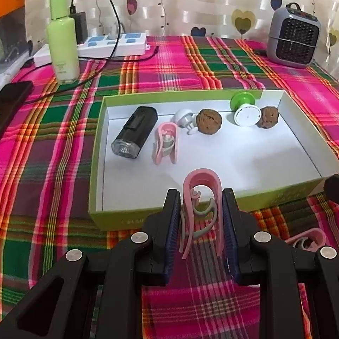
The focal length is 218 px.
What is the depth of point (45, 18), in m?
0.392
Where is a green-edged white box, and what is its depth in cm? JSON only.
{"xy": [261, 174], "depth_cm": 22.1}
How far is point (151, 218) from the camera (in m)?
0.093
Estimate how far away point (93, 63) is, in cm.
36.1
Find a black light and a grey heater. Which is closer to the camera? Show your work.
Black light: at (134, 132), depth ≈ 21.4 cm
Grey heater: at (294, 36), depth ≈ 39.2 cm
Compare the depths: 21.4 < 39.2
Closer to the camera: black light
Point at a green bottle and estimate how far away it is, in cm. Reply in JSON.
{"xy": [62, 41], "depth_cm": 25.7}
